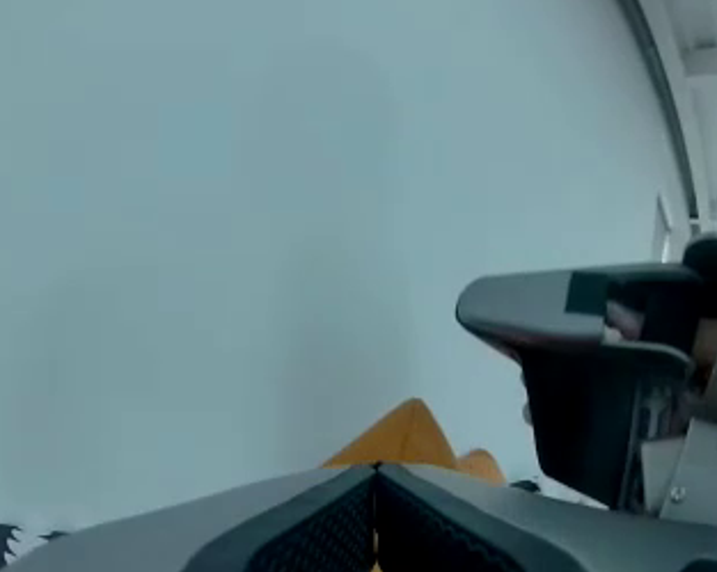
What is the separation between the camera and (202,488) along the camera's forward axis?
1.350 feet

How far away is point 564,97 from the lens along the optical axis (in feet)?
2.73

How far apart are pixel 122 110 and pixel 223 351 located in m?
0.30

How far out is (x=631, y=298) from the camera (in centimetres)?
11.2

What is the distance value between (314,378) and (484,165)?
51.8 centimetres

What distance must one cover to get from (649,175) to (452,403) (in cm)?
178.0

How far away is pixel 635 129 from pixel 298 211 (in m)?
1.74

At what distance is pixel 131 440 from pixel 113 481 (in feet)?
0.21

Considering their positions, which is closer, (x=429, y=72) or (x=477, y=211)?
(x=429, y=72)

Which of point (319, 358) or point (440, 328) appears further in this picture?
point (440, 328)

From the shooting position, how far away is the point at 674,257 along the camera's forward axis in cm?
264.6

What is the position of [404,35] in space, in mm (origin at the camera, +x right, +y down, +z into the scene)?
(73, -425, 508)

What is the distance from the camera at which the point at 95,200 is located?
1.046ft

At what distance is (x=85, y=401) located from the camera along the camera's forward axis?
0.33 metres

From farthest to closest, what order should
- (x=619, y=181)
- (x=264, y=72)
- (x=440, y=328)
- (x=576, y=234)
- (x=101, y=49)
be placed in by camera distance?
(x=619, y=181)
(x=576, y=234)
(x=440, y=328)
(x=264, y=72)
(x=101, y=49)

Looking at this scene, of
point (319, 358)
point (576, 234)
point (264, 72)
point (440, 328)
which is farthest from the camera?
point (576, 234)

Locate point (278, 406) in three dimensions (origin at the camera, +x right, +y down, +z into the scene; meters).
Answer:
(-0.113, 0.167, 0.465)

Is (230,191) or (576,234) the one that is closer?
(230,191)

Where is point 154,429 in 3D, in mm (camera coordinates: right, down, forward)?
(-249, 173, 374)

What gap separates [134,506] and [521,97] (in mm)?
1048

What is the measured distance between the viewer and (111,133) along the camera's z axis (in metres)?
0.32

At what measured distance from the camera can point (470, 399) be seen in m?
0.71

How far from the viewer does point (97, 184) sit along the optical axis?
318 mm
